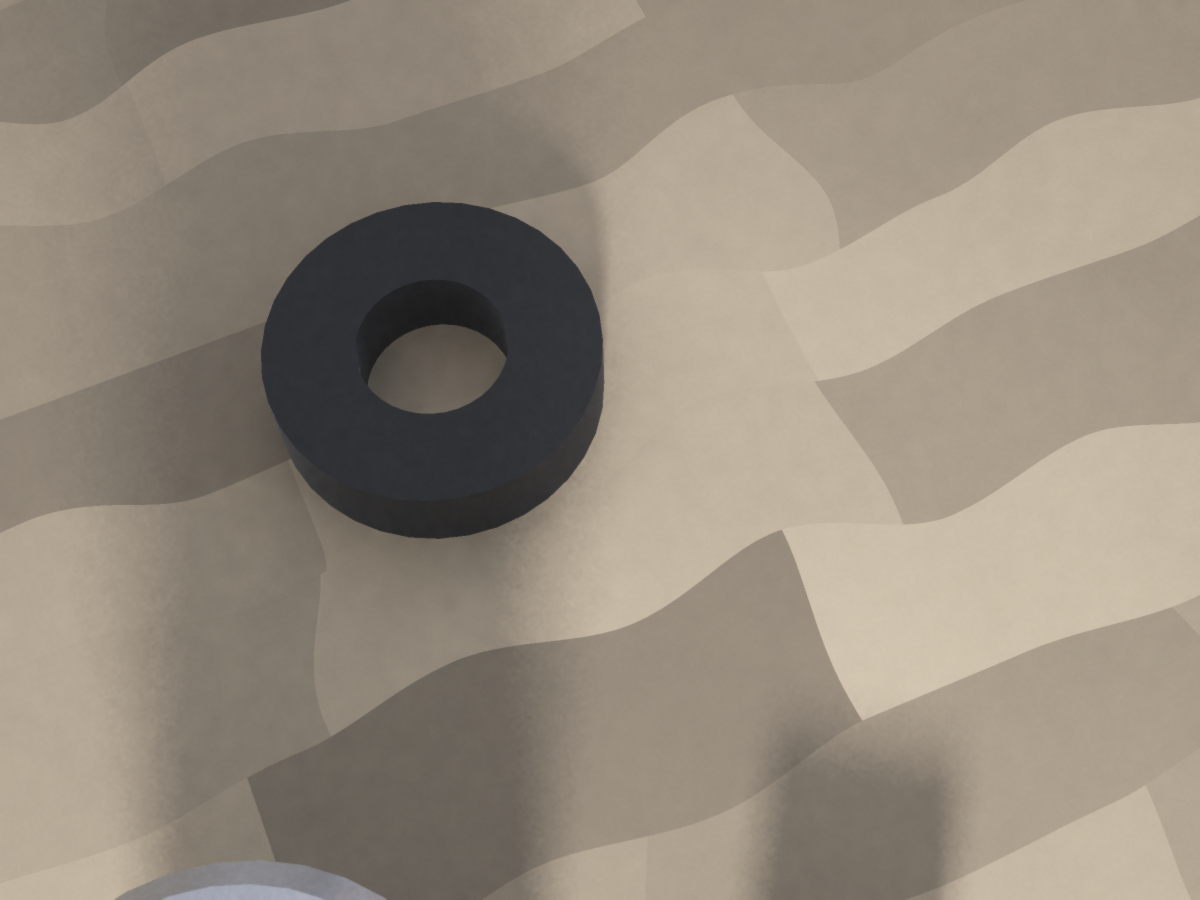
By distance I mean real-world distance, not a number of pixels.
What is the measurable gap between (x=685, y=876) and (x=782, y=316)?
0.413 feet

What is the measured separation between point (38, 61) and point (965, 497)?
0.793 feet

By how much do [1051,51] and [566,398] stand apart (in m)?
0.154

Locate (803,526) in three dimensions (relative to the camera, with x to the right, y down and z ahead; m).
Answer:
(0.043, 0.016, 0.384)

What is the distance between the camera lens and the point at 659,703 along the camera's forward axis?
36.8 cm

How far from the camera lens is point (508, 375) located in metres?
0.379

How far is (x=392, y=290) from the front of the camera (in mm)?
389

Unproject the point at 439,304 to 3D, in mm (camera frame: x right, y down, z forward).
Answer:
(-35, -32, 399)

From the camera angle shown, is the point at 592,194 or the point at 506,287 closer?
the point at 506,287

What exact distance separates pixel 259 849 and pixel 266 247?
13.8 centimetres

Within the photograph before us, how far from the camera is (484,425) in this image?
0.375 m

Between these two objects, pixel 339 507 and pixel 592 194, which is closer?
pixel 339 507

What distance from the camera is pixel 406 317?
40.1cm

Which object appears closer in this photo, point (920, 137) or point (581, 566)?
point (581, 566)

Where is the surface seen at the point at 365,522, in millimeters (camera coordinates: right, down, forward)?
(-49, 15, 384)

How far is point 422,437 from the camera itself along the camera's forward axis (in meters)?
0.374

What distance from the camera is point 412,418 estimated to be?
37.5 cm

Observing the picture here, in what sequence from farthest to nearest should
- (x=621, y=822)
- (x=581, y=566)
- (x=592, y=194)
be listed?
(x=592, y=194)
(x=581, y=566)
(x=621, y=822)

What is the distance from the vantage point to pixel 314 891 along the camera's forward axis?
0.231 m

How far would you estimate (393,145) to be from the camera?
428 mm

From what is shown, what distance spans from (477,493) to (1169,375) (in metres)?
0.153

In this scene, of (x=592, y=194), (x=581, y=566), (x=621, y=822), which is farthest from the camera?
(x=592, y=194)
